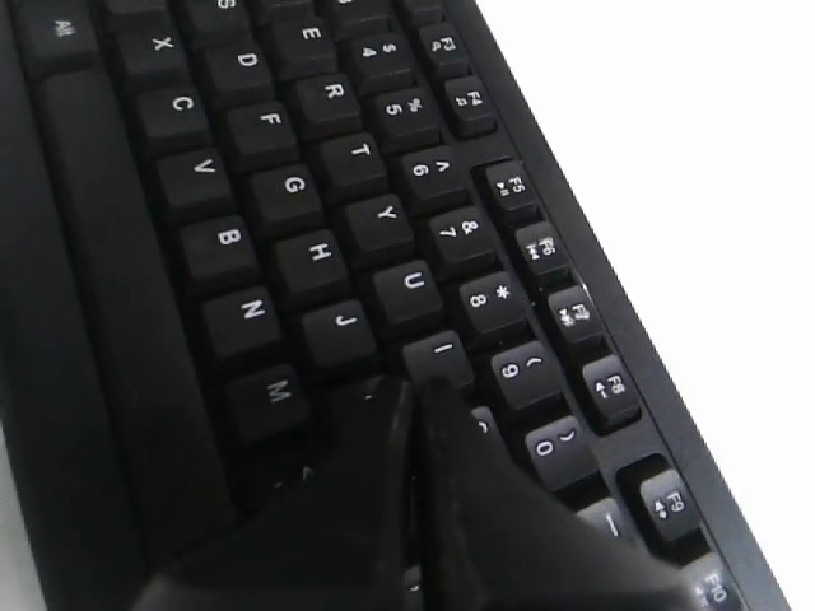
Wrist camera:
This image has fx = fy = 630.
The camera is 16 centimetres above the table.
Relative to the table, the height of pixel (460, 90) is 2 centimetres.
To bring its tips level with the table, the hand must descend 4 centimetres.
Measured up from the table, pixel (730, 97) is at 0 centimetres.
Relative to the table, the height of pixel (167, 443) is 2 centimetres.
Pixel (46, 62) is 2 centimetres above the table.
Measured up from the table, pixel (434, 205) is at 2 centimetres.
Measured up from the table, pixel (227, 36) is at 2 centimetres.
